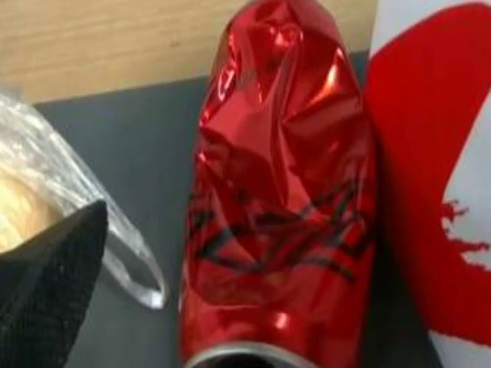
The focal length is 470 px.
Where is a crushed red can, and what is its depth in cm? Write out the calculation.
Location: (284, 207)
Opposite edges: (188, 203), (375, 219)
Size in pixels = sqrt((375 - 188)**2 + (219 - 203)**2) = 188 px
Physical size ~ 6.9 cm
Depth = focal length * physical size / size in pixels = 470 * 6.9 / 188 = 17.2 cm
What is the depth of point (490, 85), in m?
0.12
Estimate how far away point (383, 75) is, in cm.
17.8
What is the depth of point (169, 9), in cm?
31.3
